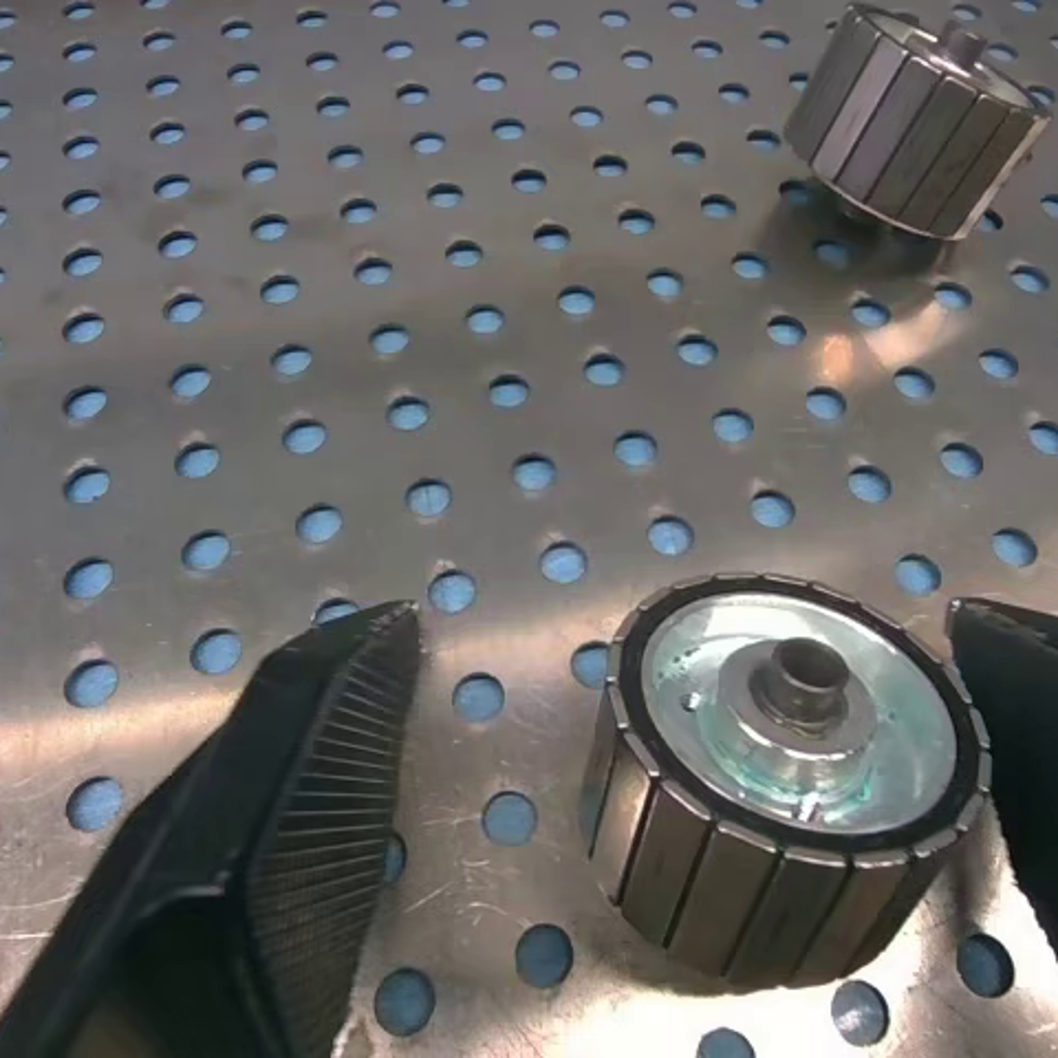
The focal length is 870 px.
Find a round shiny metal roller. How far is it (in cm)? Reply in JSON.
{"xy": [787, 772], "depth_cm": 8.5}
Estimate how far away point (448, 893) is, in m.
0.101
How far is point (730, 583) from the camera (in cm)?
9.9
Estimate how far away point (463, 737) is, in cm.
11.2
